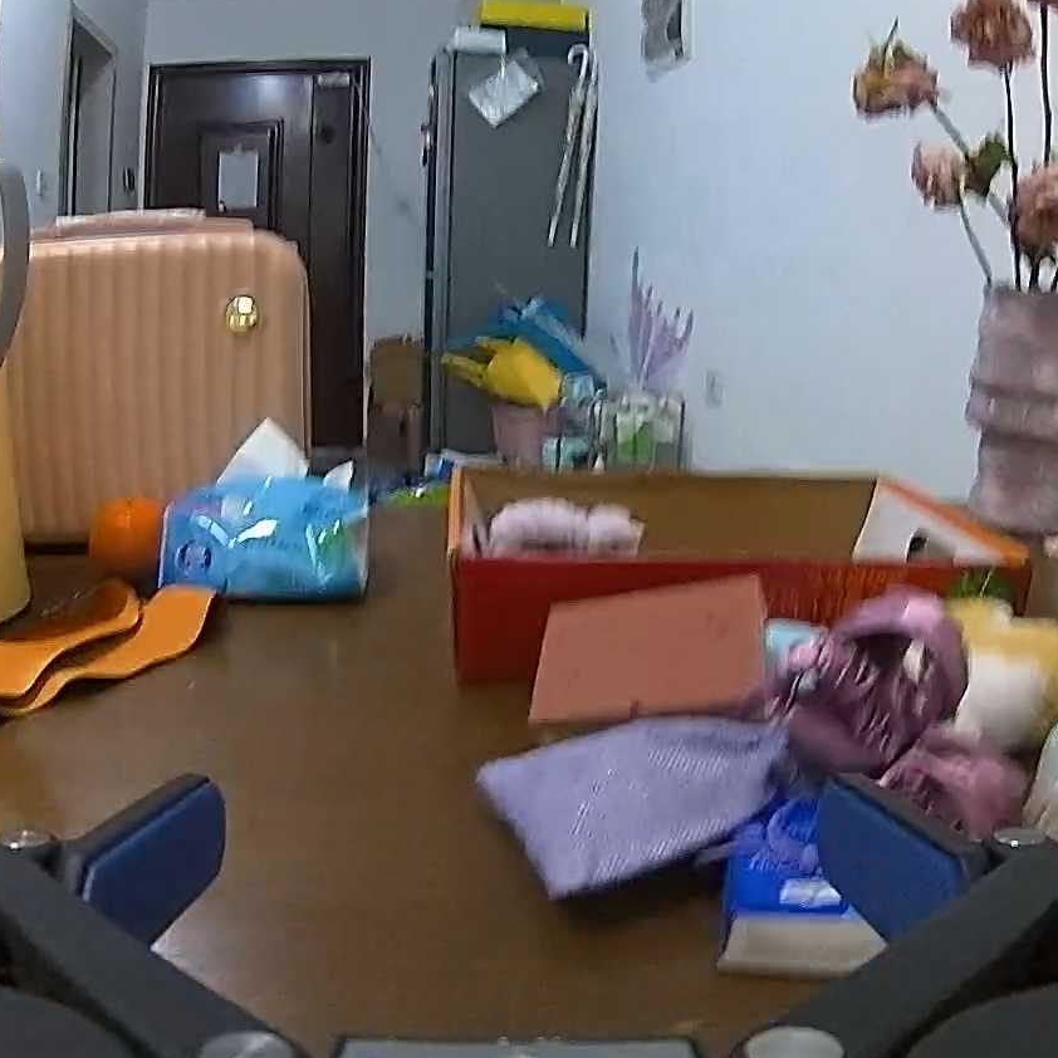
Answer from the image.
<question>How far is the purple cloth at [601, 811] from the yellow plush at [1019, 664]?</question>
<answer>~21.7 cm.</answer>
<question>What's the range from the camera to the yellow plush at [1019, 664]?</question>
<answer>~39.0 cm.</answer>
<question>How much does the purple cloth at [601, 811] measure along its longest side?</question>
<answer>~9.8 cm.</answer>
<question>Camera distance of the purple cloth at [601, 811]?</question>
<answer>~31.9 cm.</answer>
